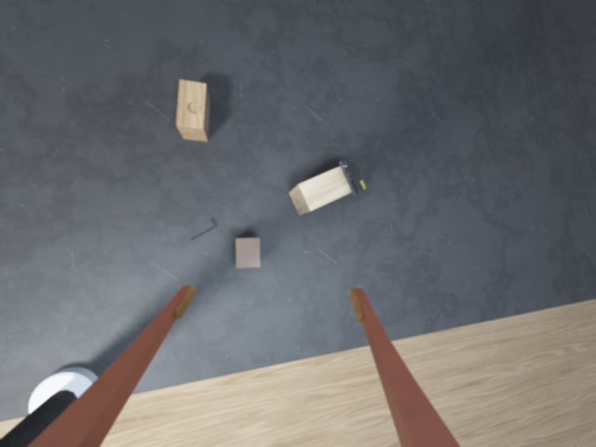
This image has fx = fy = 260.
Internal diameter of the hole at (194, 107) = 2.1 cm
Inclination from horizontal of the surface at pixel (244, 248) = 0°
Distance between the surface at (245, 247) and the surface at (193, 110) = 24.8 cm
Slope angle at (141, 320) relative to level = 0°
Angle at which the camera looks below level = 77°
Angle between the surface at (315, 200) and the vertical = 90°
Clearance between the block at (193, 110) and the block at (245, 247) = 19.2 cm
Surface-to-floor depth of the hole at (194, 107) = 0.5 cm
